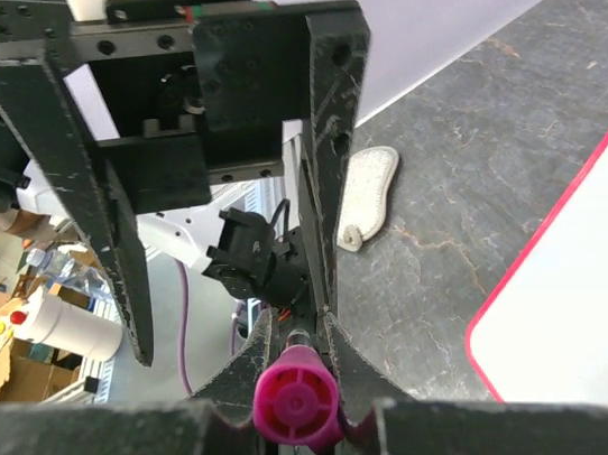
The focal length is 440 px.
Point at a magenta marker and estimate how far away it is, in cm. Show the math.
Pixel: (297, 390)
Endpoints: (253, 398), (338, 389)
Size in the image = sqrt((338 - 253)**2 + (398 - 389)**2) = 85 px
Physical size ~ 1.4 cm
Depth = focal length * physical size / size in the image = 440 * 1.4 / 85 = 7.2 cm
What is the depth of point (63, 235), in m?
1.44
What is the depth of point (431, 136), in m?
0.56
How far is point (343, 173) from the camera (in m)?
0.18
